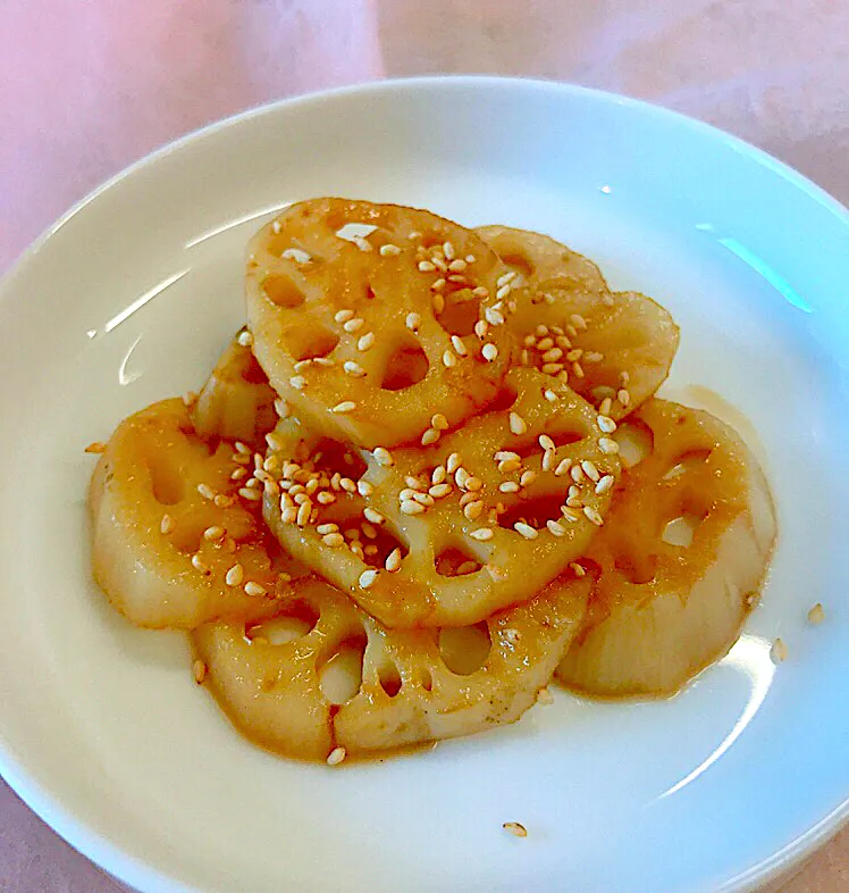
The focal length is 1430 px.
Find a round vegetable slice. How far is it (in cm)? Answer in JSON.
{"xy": [673, 556], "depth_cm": 20.5}
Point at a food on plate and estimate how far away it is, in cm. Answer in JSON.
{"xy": [430, 489], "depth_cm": 20.1}
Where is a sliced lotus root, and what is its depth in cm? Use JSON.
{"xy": [379, 673], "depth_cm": 19.6}
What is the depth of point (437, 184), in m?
0.264
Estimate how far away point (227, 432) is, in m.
0.221
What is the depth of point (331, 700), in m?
0.198
